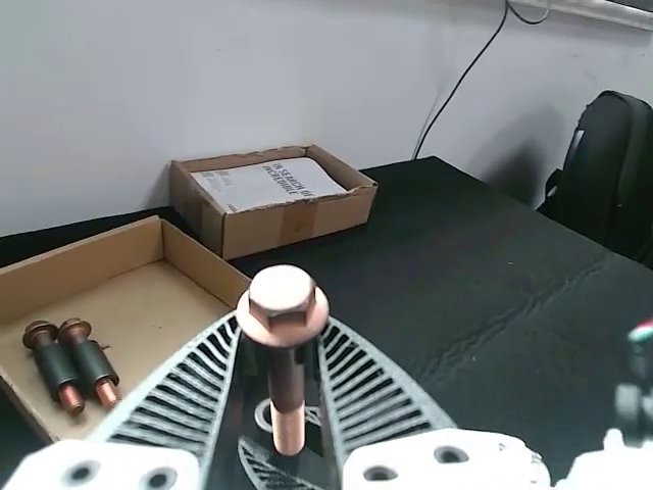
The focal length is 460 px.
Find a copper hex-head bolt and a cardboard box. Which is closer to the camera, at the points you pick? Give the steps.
Copper hex-head bolt: pixel (57, 373), depth: about 27.7 cm
Cardboard box: pixel (241, 234), depth: about 42.7 cm
Compare the depths: 27.7 < 42.7
Answer: copper hex-head bolt
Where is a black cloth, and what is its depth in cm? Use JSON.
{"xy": [506, 311], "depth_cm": 49.0}
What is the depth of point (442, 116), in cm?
76.8
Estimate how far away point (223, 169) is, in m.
0.495
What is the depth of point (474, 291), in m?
0.507
